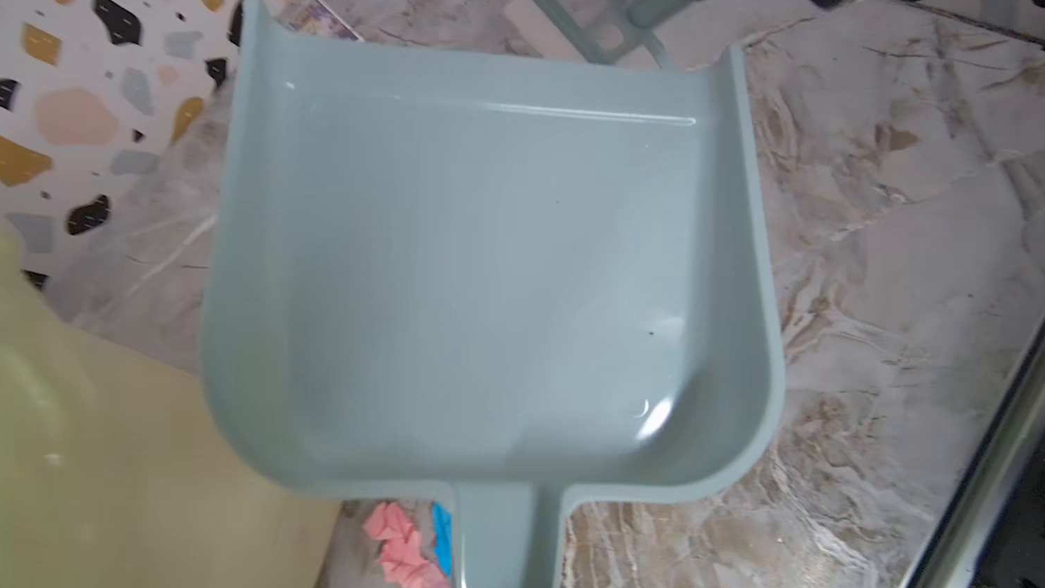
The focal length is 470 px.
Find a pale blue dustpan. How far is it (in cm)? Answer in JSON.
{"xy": [489, 315], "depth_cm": 12.3}
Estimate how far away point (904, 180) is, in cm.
33.9
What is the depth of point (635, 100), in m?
0.13
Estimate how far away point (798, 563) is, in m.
0.29
